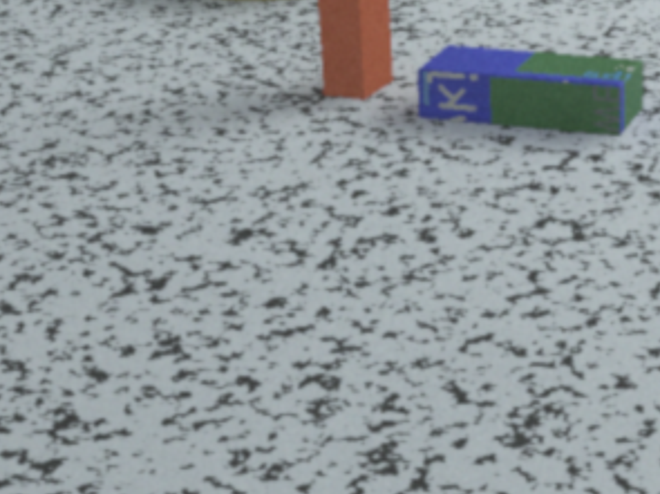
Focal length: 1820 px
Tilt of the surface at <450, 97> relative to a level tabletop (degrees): 90 deg
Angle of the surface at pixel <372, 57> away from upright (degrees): 0 deg
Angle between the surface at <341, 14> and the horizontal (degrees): 90 deg
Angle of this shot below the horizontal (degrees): 23 deg
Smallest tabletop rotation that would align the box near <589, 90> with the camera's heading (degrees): 64 deg
